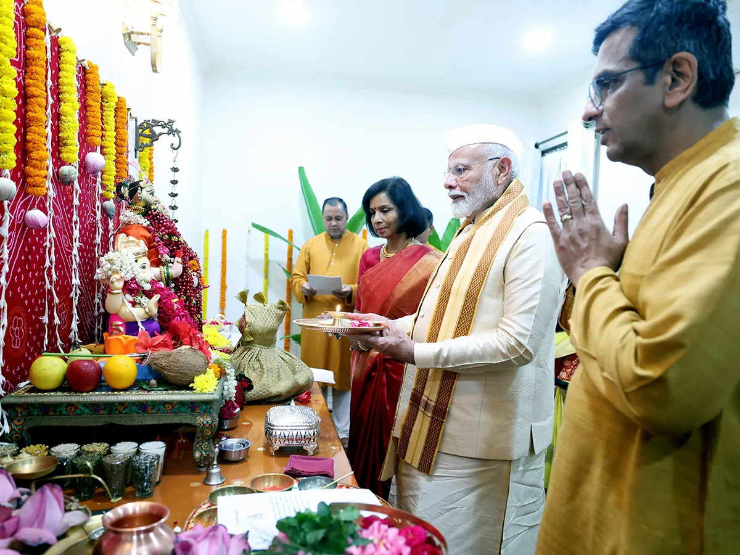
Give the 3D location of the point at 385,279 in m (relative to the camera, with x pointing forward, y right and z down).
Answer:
(2.74, 0.08, 0.01)

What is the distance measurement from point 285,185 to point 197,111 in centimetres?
117

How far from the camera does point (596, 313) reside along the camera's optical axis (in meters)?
0.85

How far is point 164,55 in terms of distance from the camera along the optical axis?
128 inches

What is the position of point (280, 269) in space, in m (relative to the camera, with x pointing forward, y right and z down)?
(5.55, -0.98, -0.08)

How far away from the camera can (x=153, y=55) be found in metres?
2.34

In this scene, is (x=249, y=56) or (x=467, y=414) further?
(x=249, y=56)

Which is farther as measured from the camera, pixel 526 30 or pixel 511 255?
pixel 526 30

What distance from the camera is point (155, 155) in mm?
3141

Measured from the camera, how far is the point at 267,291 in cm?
552

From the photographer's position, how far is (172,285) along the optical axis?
205cm

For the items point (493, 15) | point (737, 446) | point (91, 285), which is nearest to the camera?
point (737, 446)

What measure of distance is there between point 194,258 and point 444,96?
14.6ft

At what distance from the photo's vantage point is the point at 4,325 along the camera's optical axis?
130cm

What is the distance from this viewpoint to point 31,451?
1176 mm

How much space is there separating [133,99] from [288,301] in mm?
3255

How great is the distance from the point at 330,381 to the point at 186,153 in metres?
2.56

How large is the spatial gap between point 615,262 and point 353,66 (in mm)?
4847

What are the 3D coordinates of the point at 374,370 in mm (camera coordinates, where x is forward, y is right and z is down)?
(2463, 19, 452)

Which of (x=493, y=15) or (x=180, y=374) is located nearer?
(x=180, y=374)

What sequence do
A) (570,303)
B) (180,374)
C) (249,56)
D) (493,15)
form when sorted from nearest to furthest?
1. (570,303)
2. (180,374)
3. (493,15)
4. (249,56)

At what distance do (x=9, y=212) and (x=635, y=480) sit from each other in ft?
4.99

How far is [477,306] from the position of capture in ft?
5.34
